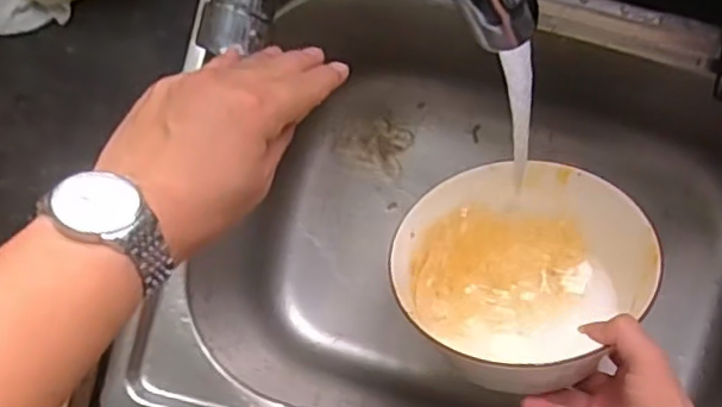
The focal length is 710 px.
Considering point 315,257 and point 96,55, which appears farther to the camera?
point 315,257

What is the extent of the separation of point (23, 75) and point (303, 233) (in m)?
0.256

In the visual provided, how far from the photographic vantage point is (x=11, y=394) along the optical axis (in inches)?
11.51

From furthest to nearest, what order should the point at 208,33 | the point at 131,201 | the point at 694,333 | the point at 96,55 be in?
1. the point at 694,333
2. the point at 96,55
3. the point at 208,33
4. the point at 131,201

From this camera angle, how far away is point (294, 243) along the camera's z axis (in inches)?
27.58

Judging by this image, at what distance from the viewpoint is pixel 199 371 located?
1.756 feet

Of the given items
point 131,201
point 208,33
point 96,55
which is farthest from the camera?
point 96,55

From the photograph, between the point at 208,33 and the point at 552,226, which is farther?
the point at 552,226

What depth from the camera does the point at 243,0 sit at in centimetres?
49.3

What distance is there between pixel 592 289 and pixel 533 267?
2.25 inches

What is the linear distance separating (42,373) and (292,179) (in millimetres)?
412

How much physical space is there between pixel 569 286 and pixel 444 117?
0.220 m

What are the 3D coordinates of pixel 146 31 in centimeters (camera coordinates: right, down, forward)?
(-14.6, -11.8, 55.6)

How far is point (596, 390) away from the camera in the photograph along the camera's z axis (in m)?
0.516

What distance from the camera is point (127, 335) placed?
0.535m

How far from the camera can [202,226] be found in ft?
1.245

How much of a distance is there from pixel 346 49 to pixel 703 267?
0.390 metres

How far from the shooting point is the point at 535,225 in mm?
613

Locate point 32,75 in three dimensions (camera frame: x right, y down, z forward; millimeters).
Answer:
(-230, -88, 573)

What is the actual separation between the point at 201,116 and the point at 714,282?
490 mm

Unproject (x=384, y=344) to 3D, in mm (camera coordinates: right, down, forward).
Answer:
(25, 140, 698)

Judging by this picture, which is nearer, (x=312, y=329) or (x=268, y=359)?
(x=268, y=359)

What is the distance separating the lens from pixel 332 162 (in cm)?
70.5
